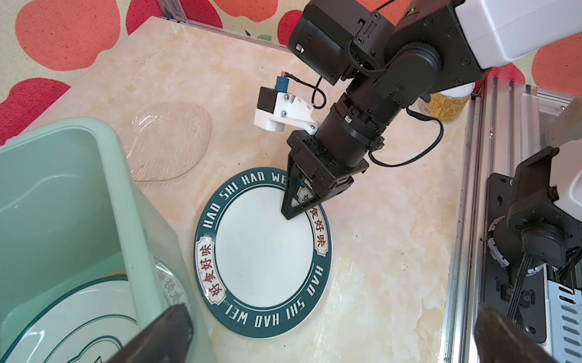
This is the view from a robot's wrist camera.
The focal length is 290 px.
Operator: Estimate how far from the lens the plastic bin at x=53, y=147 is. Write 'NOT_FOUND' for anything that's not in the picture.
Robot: ~29 centimetres.
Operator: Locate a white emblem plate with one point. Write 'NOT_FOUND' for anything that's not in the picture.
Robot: x=66, y=343
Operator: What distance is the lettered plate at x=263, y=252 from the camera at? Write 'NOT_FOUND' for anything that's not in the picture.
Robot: ~40 centimetres.
